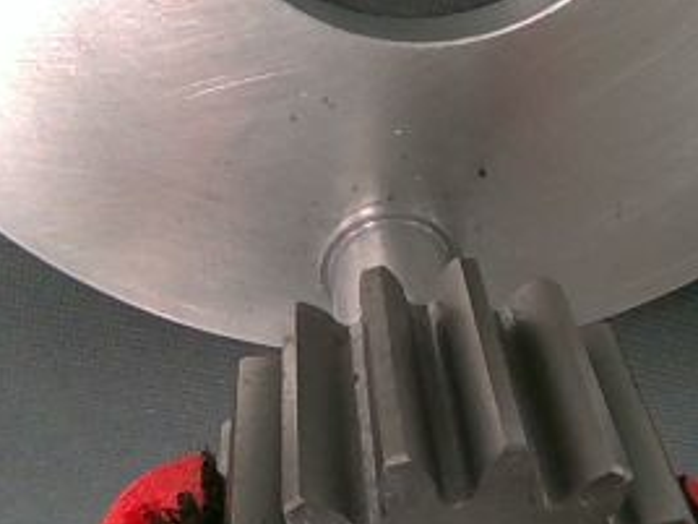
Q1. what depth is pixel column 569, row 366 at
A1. approximately 3.2 inches

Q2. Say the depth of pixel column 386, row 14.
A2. approximately 4.5 inches

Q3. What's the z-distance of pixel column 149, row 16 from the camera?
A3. approximately 4.3 inches

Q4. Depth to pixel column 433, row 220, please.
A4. approximately 4.9 inches

